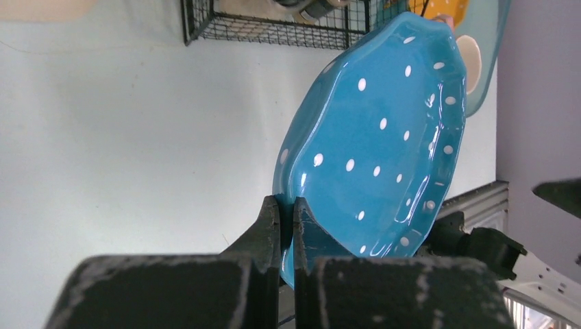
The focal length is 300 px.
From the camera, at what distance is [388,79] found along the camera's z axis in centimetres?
18.3

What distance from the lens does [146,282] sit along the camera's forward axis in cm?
3.3

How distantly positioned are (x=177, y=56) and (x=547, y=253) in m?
0.912

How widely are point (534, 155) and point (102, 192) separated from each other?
0.870 m

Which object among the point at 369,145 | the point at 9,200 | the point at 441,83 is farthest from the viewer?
the point at 9,200

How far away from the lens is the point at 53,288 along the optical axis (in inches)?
11.90

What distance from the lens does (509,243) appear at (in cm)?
48.6

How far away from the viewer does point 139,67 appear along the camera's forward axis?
1.053ft

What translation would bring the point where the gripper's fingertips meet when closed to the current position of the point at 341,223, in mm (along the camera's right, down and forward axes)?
(34, 20, 48)

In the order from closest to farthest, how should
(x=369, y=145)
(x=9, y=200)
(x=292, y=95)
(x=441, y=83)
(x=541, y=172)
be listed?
(x=369, y=145), (x=441, y=83), (x=9, y=200), (x=292, y=95), (x=541, y=172)

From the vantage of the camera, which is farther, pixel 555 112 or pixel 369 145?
pixel 555 112

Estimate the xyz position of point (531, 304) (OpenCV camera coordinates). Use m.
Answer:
(0.391, 0.229, 0.479)

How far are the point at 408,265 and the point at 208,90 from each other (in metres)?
0.361

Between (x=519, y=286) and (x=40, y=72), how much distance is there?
2.273 feet

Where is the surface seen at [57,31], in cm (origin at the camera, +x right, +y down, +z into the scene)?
(-22.8, -13.0, 28.3)

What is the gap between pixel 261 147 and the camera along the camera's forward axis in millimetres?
404

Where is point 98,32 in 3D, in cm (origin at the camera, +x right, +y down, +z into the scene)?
(-20.0, -13.6, 29.9)

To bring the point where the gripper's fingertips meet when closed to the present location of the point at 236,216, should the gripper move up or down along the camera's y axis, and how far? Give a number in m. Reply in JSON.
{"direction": "down", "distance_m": 0.050}

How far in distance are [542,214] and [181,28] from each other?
86.6cm

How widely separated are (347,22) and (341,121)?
350 mm

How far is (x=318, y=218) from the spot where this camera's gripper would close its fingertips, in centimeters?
3.4

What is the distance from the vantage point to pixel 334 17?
0.439m

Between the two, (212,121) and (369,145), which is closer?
(369,145)

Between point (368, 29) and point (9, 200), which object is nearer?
point (9, 200)

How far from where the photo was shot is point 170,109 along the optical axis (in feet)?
1.119

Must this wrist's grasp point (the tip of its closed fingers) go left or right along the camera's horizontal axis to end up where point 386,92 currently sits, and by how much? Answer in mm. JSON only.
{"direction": "right", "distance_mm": 61}

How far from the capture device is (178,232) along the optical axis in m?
0.360
